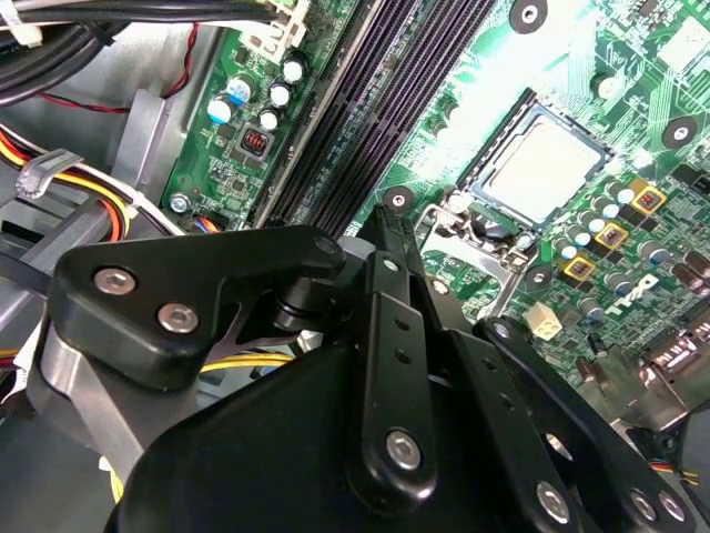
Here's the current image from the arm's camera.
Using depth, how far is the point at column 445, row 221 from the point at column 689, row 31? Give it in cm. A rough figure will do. Looks like 10 cm.
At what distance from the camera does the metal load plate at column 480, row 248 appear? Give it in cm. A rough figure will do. Approximately 18 cm.
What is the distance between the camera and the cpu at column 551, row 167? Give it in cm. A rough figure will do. Somewhere near 16 cm.
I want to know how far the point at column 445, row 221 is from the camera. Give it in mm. That's 177 mm.
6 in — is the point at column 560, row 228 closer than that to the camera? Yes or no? no
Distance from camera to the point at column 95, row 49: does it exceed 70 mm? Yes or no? yes
